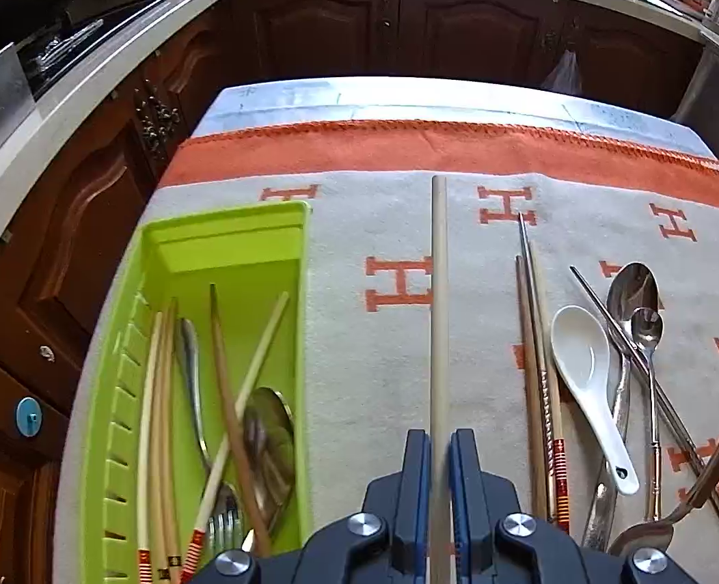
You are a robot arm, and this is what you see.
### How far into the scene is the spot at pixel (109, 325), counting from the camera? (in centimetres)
20.7 centimetres

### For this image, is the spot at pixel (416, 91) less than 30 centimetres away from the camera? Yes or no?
no

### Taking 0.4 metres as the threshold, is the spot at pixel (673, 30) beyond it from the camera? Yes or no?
yes

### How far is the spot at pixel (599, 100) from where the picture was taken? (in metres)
0.846 metres

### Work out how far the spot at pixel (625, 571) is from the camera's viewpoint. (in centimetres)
5.1 centimetres

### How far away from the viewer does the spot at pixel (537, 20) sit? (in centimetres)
71.9 centimetres

